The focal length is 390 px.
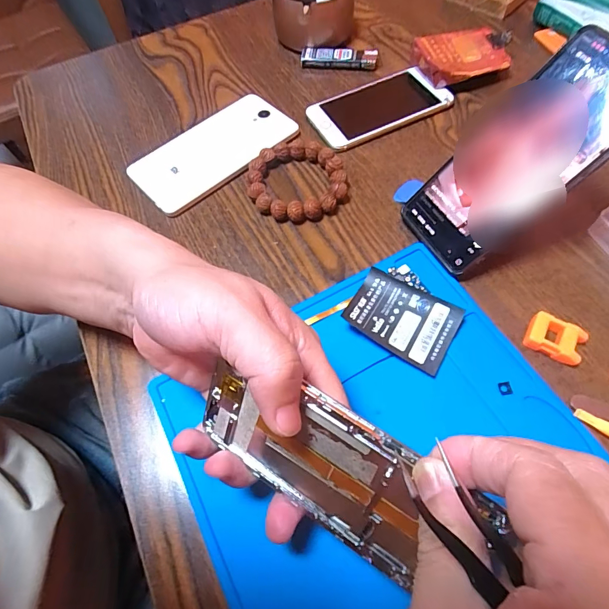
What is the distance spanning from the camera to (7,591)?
0.27 m

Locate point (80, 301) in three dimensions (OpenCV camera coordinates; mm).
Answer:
(-131, -1, 233)

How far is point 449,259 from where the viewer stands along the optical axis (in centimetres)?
29.2

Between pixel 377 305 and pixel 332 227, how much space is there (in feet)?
0.28

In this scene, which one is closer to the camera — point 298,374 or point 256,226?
point 298,374

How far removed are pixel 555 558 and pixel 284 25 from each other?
0.52 meters

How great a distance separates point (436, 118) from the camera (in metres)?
0.39

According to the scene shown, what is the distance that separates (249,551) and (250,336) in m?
0.14

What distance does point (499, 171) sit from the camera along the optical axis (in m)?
0.28

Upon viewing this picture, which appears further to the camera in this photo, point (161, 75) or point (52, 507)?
point (161, 75)

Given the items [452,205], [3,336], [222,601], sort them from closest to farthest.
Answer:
[222,601] < [452,205] < [3,336]

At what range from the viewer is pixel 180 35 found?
1.558 feet

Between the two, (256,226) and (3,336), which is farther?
(3,336)

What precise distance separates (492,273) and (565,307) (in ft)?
0.18

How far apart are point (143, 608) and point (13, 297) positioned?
327mm

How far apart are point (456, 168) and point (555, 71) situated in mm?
81

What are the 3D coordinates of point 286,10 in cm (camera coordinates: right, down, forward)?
(-1.8, -31.6, 42.6)

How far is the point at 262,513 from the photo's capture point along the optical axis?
230 mm

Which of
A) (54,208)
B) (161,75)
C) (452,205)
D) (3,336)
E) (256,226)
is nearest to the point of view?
(54,208)

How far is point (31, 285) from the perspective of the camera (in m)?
0.25

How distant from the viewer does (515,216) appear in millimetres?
277

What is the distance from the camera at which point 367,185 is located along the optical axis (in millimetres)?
348

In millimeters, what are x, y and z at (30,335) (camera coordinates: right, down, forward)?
(-375, 42, 546)
